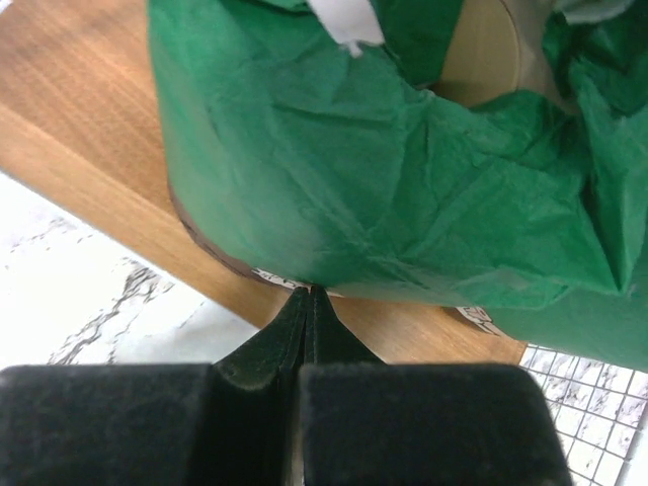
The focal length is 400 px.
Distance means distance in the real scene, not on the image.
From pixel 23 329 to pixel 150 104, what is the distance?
0.103 meters

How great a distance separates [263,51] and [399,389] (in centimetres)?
7.4

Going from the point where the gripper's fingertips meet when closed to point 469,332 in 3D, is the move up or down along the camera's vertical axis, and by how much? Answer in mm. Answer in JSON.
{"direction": "down", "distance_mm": 27}

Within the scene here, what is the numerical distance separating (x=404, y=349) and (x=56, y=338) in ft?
0.507

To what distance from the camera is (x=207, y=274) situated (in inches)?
6.77

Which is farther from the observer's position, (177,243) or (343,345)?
(177,243)

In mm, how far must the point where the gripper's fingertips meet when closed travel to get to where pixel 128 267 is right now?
82

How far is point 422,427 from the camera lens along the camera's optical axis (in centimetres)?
3.1

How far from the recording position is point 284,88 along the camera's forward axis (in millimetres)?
84

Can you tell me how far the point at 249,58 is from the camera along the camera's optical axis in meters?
0.082

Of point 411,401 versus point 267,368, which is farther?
point 267,368

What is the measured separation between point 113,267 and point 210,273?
40 mm

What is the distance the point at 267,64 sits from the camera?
83 mm

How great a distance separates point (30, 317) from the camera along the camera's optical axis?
157mm

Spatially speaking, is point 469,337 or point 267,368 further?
point 469,337

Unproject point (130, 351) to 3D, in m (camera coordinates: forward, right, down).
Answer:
(0.168, -0.084, 0.046)

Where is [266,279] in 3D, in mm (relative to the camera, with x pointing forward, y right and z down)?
(172, -26, 15)

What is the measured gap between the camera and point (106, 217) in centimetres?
15.8

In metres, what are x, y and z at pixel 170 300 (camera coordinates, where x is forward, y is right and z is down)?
(0.175, -0.069, 0.024)

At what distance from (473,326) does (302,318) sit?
0.136 metres

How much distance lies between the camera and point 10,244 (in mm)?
156

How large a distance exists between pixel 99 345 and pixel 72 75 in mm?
109

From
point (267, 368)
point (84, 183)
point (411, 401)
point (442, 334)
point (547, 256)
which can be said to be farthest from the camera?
point (442, 334)

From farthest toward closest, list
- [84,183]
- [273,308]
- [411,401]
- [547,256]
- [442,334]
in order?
[442,334], [273,308], [84,183], [547,256], [411,401]

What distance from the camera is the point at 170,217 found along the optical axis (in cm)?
16.5

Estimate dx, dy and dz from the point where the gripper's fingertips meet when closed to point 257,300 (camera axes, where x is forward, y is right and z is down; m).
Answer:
(0.029, -0.025, 0.005)

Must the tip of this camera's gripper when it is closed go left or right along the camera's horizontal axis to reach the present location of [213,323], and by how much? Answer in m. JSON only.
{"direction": "left", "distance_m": 0.046}
